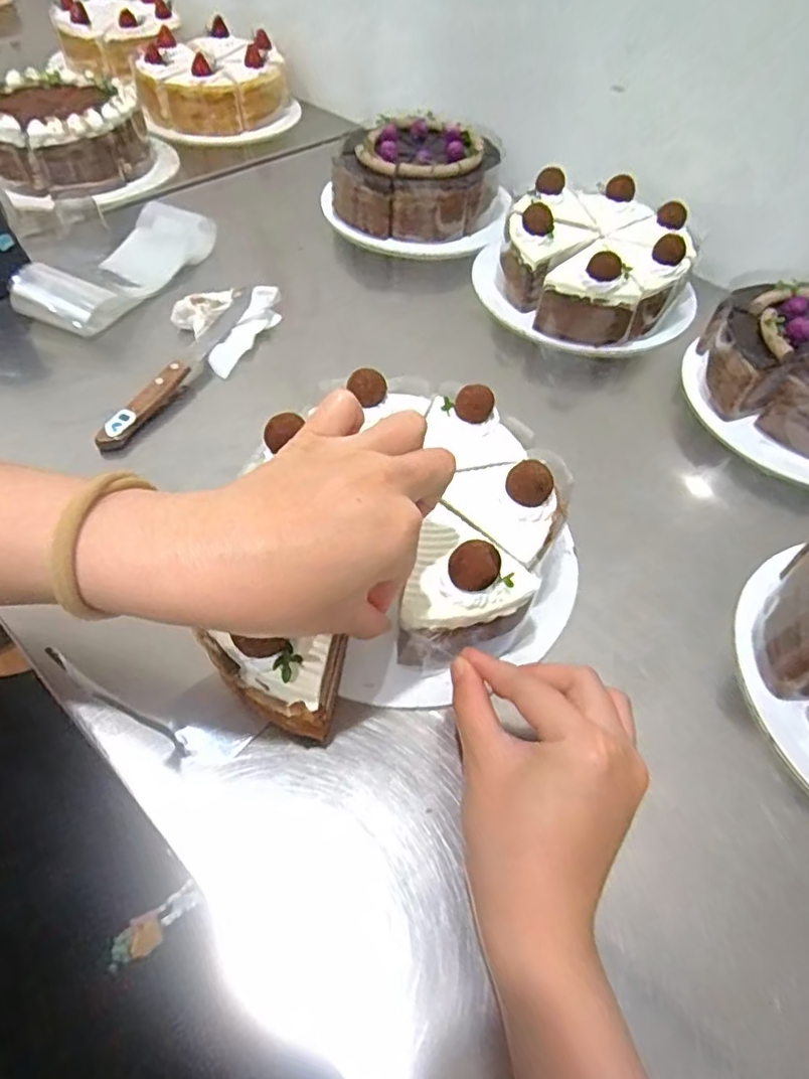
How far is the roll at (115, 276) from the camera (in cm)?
54.3
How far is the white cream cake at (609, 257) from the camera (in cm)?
55.4
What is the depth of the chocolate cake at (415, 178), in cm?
64.0
